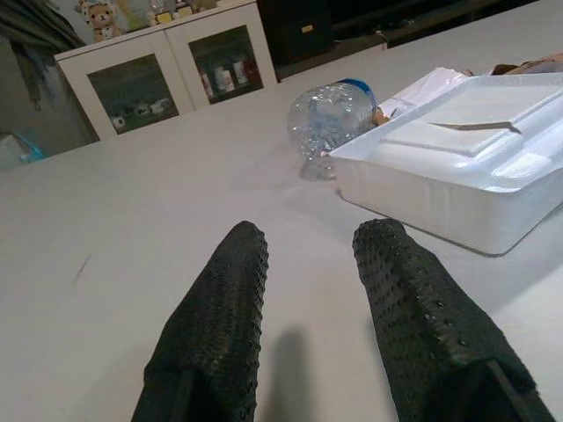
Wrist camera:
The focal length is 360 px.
What distance is the spot at (320,99) from the camera at in mm? A rough figure will do. Use a full sentence.
Answer: From where the picture was taken, the spot at (320,99) is about 250 mm away.
Which is the far one, the spot at (347,207) or the spot at (275,151)? Use a full sentence.
Answer: Of the spot at (347,207) and the spot at (275,151), the more distant from the viewpoint is the spot at (275,151).
Find the distance between the spot at (324,125) and the camera. In mm, please. A rough figure will do. Use a full sentence.
Answer: In camera coordinates, the spot at (324,125) has a depth of 248 mm.
For the spot at (484,184) and the spot at (160,47), which is farther from the camera? Use a full sentence.
Answer: Between the spot at (484,184) and the spot at (160,47), the more distant from the lens is the spot at (160,47).
What's the camera's distance to the spot at (511,167) in mm? A rough figure will do. Use a full sentence.
Answer: The spot at (511,167) has a depth from the camera of 163 mm.
I need the actual distance from the spot at (160,47) to the spot at (324,125), not the on-screen one. In mm, please. A rough figure will do. Use a full sentence.
Answer: The spot at (324,125) lies at a distance from the spot at (160,47) of about 1133 mm.
